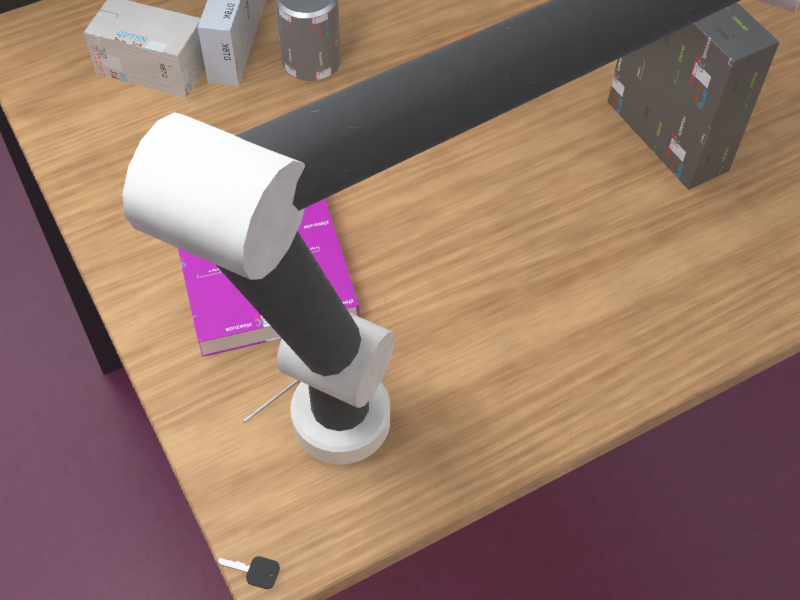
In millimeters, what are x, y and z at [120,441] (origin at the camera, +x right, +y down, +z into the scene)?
(-527, 267, 2075)

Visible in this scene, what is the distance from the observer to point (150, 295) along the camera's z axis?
3.899ft

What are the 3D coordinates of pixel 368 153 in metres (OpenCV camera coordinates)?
(-0.019, -0.089, 0.667)

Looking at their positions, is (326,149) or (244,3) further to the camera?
(244,3)

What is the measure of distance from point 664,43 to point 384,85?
0.618m

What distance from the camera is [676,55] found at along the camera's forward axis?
1.191 meters

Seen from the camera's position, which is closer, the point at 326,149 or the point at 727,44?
the point at 326,149

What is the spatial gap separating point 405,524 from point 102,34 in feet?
2.281

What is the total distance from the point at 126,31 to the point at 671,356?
2.424 feet

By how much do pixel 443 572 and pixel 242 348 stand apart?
0.927 metres

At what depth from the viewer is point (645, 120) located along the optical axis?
1.297 m

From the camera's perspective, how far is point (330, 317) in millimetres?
842

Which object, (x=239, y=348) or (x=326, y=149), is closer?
(x=326, y=149)

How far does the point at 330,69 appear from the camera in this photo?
1362mm

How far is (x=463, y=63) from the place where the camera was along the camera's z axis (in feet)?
2.297

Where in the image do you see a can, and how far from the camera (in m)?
[309,38], 1.307 m

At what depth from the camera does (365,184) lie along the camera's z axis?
4.194 ft

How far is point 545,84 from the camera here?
0.737 metres

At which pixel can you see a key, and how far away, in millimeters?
[257, 571], 1013 millimeters
